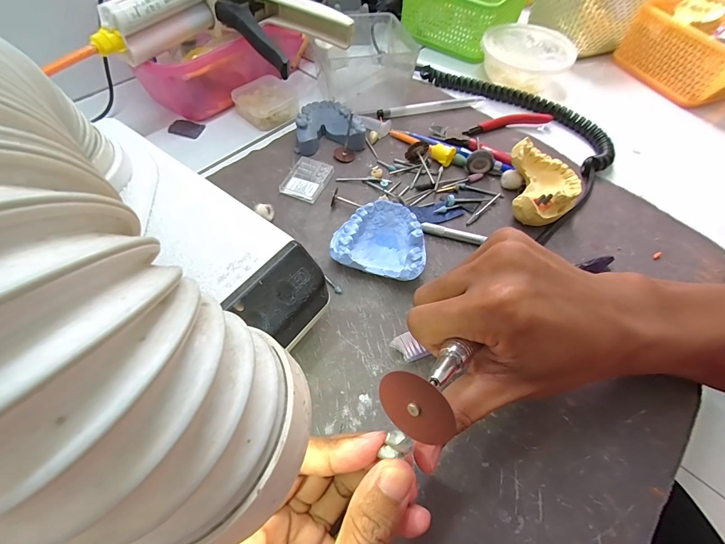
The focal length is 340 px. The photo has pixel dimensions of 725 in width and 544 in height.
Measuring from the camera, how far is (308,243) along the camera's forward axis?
0.903 ft

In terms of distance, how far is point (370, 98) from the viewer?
0.378m

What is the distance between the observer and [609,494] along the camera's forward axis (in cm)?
19.2

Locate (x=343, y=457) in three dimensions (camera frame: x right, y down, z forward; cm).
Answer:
(-0.8, 7.6, 13.9)

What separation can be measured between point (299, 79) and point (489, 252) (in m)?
0.358

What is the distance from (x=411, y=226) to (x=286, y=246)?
104 millimetres

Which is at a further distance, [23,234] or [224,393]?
[224,393]

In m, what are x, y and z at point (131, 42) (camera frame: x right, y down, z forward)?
(-0.186, -0.185, 0.273)

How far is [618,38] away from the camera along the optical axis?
0.436 m

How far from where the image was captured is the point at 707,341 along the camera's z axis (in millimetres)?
185

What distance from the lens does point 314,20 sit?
12.95 inches

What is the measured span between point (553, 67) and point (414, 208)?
0.243 metres

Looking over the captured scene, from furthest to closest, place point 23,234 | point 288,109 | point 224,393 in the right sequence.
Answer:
point 288,109 → point 224,393 → point 23,234

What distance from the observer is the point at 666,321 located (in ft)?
0.581

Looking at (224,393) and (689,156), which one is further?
(689,156)

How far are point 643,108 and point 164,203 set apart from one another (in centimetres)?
58.0

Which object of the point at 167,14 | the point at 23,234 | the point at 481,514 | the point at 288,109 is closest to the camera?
the point at 23,234

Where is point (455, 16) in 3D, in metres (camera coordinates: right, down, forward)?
(0.115, -0.313, 0.416)

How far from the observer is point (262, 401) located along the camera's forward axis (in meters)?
0.088

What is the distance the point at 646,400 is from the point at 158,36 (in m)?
0.463

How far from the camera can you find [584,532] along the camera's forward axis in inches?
7.17

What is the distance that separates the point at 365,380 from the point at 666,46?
1.707ft

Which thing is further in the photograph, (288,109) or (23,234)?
(288,109)
